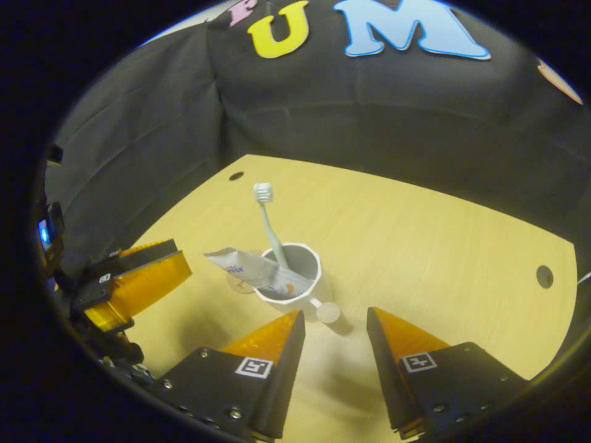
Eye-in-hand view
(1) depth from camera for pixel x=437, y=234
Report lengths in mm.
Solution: I'd say 265 mm.
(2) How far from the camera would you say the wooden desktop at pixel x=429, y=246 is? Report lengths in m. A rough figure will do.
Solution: Approximately 0.25 m.
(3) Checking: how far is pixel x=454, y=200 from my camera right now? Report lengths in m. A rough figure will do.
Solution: Estimated at 0.31 m.
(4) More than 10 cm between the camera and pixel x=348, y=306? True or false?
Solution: True.
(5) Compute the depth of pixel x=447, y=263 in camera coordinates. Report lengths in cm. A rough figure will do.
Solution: Depth: 22 cm.
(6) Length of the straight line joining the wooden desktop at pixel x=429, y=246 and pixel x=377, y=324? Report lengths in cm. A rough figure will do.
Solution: Looks like 21 cm.
